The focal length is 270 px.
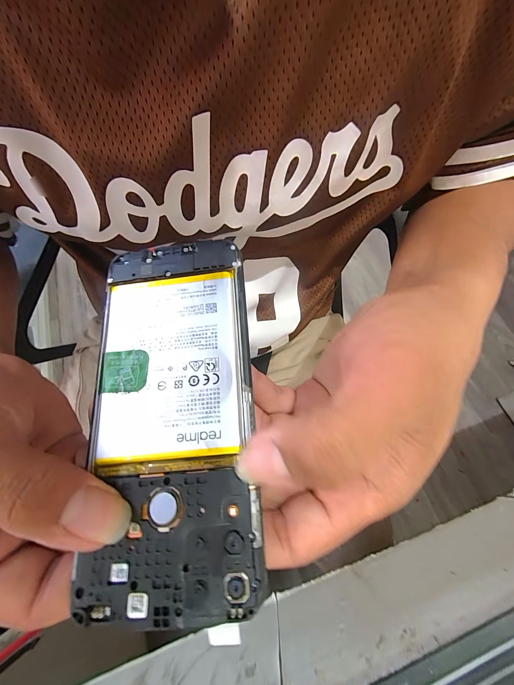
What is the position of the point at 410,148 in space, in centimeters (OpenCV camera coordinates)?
(10.0, -12.6, 17.4)

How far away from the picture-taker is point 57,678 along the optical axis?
1.790 ft

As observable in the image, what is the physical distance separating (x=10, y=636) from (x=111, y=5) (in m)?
0.691

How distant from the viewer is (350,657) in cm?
15.1

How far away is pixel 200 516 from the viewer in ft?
0.333

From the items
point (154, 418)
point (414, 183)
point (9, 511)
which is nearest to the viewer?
point (9, 511)

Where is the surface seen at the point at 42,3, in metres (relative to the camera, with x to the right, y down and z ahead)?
(-0.084, -0.133, 0.105)

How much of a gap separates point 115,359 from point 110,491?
0.056m

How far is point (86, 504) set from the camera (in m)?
0.097

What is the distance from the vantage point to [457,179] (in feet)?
0.685

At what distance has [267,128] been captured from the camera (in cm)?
14.3

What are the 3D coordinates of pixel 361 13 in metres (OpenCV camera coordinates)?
(0.048, -0.151, 0.123)

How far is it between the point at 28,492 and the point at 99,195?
161mm

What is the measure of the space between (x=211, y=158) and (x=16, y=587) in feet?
0.694

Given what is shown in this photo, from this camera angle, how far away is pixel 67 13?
0.107 m

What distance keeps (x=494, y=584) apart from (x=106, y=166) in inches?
13.37

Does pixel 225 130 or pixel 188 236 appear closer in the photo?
pixel 225 130

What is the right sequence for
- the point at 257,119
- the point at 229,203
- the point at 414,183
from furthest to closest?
the point at 414,183 > the point at 229,203 > the point at 257,119

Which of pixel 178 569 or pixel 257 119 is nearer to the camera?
pixel 178 569

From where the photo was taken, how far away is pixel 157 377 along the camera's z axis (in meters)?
0.121

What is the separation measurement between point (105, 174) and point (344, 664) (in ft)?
1.006

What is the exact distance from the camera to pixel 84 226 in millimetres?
186

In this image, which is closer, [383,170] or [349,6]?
[349,6]
